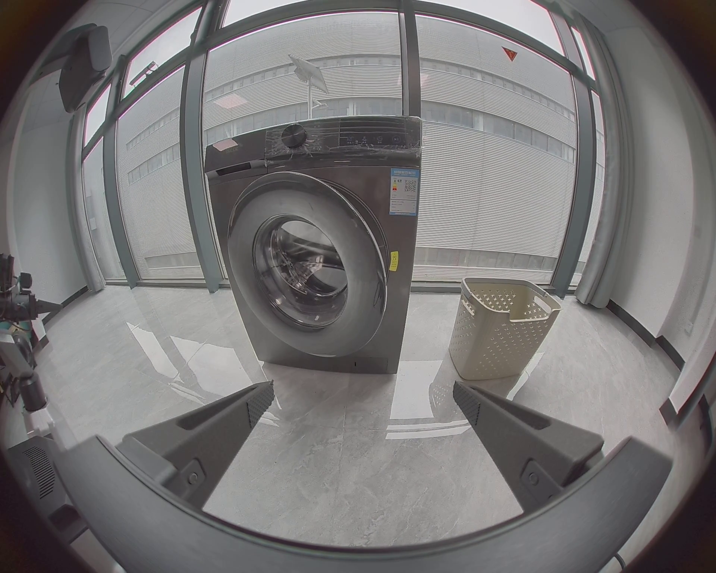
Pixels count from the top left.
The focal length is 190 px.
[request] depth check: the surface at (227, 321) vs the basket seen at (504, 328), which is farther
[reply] surface at (227, 321)
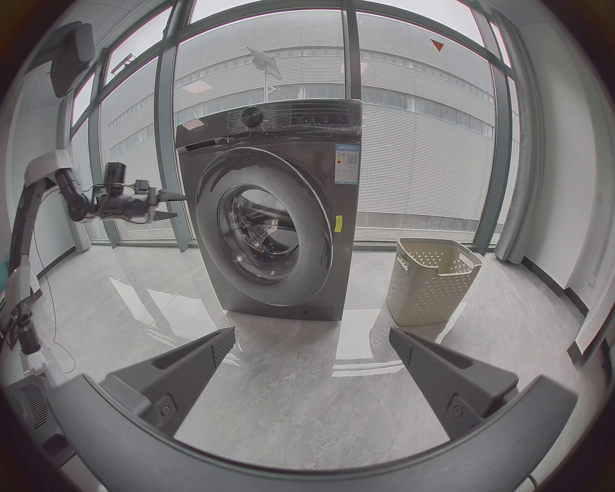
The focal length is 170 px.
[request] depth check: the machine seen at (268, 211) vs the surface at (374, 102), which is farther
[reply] surface at (374, 102)
